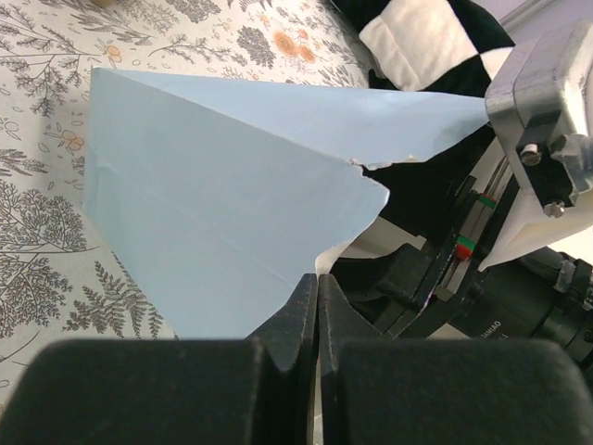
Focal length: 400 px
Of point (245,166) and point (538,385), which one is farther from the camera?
Point (245,166)
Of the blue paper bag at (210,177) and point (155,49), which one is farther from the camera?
Point (155,49)
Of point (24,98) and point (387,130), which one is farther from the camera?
Point (24,98)
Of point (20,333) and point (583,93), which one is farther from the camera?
Point (20,333)
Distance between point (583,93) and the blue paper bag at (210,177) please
15.2 cm
